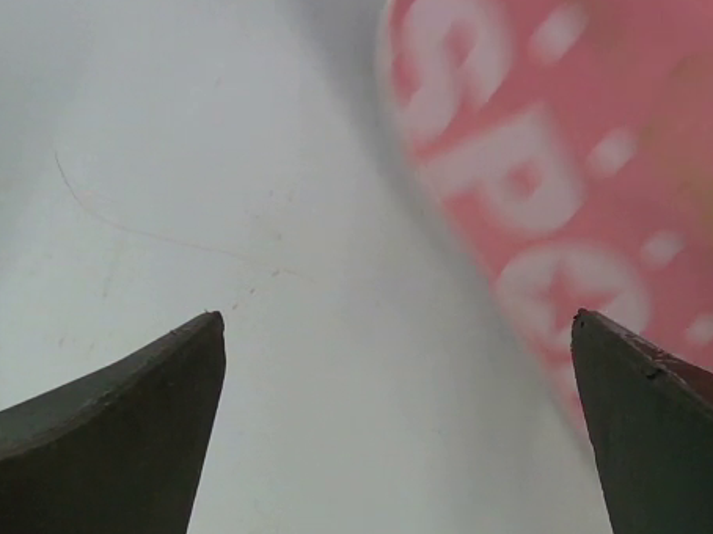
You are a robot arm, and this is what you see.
What's the z-distance of the spot at pixel (487,278) from the camera in cm? 48.2 cm
What's the z-distance of the spot at pixel (88,159) from the camera in cm? 35.0 cm
What's the z-distance of the spot at pixel (442,476) from the camera in cm? 42.9 cm
What's the z-distance of the spot at pixel (2,79) from the camera in cm? 33.6 cm
